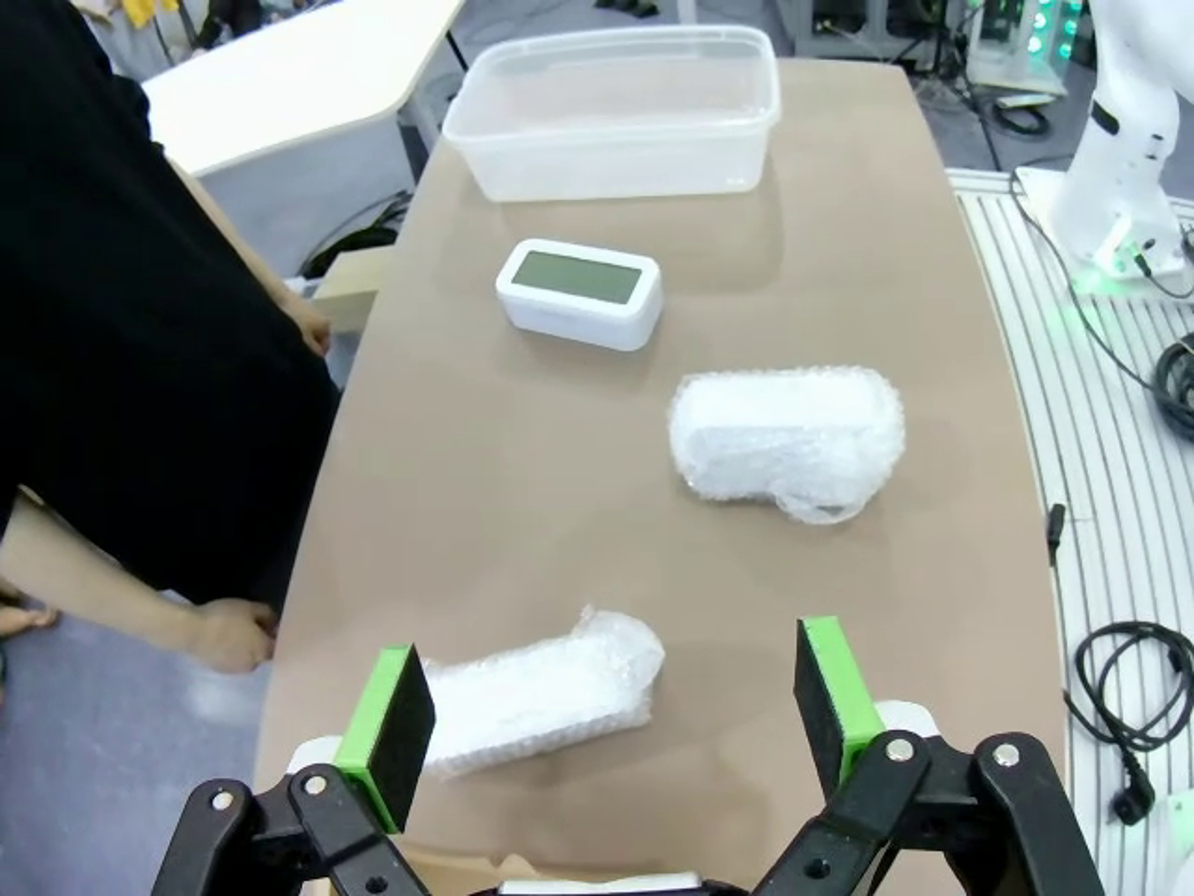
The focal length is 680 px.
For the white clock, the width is 0.083 m.
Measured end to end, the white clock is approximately 0.143 m.
